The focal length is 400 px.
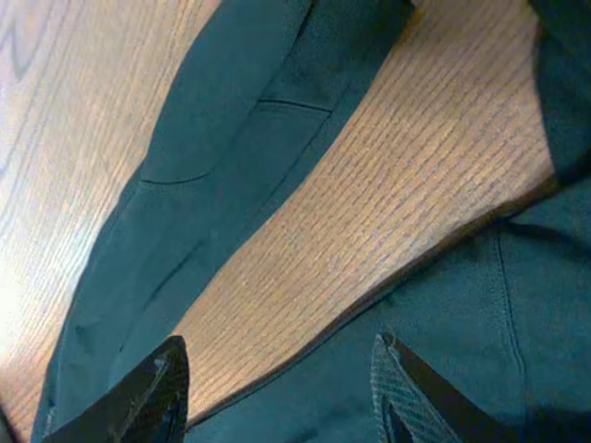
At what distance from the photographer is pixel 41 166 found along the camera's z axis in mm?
384

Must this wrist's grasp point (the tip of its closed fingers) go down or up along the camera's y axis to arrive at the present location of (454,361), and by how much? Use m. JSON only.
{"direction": "down", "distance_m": 0.035}

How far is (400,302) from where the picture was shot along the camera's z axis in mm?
211

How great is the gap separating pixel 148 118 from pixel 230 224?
0.345 ft

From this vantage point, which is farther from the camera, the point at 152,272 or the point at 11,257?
the point at 11,257

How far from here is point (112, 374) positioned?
14.90 inches

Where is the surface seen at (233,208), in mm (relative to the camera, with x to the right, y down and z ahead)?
(-41, -8, 260)

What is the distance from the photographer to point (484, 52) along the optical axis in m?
0.172

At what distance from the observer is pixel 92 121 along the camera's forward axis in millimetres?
325

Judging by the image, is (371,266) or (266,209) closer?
(371,266)

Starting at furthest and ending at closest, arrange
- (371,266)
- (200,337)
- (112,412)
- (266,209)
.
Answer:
(200,337), (266,209), (371,266), (112,412)

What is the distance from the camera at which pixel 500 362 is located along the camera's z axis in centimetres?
19.1

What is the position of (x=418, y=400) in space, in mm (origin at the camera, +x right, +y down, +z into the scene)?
(20, 30, 67)

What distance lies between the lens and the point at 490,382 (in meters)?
0.195

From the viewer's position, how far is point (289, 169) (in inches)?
9.19

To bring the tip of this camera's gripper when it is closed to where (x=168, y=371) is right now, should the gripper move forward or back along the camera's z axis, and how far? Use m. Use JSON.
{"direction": "back", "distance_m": 0.019}

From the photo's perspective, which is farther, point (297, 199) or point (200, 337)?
point (200, 337)

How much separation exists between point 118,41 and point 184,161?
112 mm

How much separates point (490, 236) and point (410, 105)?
71 millimetres

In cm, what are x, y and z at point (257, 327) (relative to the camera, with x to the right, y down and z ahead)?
(-2.6, 7.2, 26.8)

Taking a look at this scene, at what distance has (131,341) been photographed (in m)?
0.352

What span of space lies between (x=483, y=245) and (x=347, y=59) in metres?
0.111

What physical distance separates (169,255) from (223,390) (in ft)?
0.359

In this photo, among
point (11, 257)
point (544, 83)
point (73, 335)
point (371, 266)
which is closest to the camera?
point (544, 83)

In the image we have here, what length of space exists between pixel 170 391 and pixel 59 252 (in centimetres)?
38.0

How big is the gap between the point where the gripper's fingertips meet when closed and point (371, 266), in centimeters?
13.1

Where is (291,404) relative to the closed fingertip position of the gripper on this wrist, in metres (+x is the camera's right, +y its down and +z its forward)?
(0.002, 0.087, 0.170)
